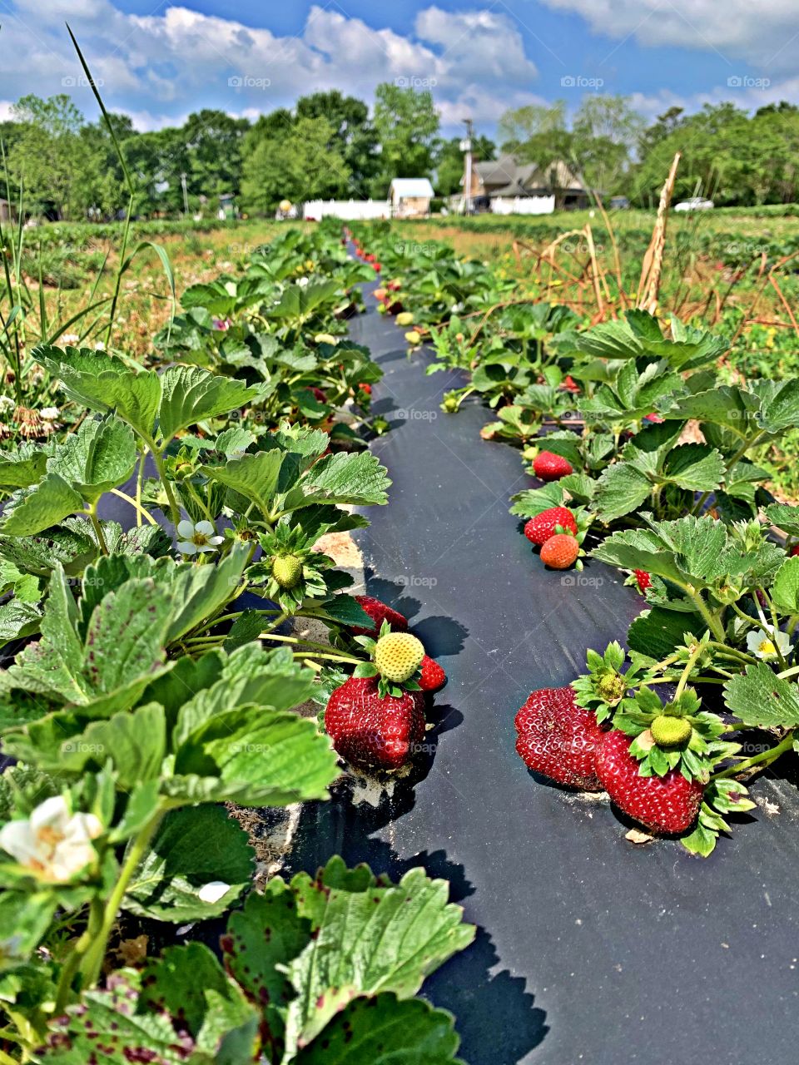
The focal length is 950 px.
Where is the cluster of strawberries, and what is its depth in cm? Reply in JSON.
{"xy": [605, 760], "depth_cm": 36.2}
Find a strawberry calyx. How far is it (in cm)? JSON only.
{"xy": [672, 735], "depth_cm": 34.6}
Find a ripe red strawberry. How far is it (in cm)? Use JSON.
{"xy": [647, 791], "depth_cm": 34.9}
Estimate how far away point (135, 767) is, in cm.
23.0
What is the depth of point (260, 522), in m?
0.397
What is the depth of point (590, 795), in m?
0.388
